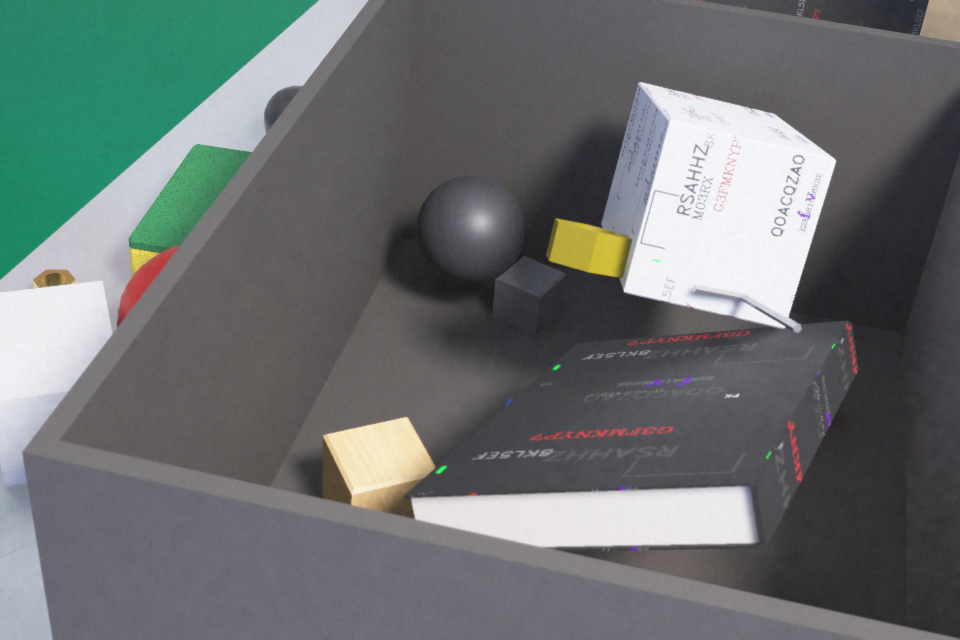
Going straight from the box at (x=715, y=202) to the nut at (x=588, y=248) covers 0.055 m.
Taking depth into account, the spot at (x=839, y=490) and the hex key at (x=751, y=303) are 0.143 m apart.
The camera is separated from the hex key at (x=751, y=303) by 0.570 m.
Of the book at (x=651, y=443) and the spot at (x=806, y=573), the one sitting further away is the spot at (x=806, y=573).
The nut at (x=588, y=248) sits 0.587 m from the camera.
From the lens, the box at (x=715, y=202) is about 0.575 m away.
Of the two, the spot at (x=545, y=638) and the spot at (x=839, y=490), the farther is the spot at (x=839, y=490).
